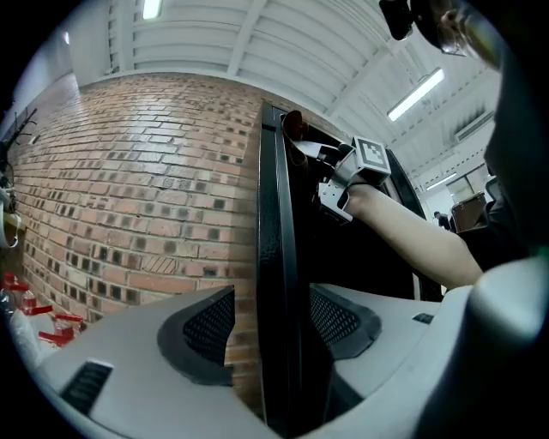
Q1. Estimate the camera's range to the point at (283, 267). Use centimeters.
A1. 10.6 centimeters.

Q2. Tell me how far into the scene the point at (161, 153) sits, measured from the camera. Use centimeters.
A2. 41.8 centimeters.

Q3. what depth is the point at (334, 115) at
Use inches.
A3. 62.4 inches.

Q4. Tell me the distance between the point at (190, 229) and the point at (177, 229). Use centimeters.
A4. 4.4 centimeters.

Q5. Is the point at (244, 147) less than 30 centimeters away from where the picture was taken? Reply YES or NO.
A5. NO.

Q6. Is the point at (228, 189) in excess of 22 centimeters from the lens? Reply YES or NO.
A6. YES.

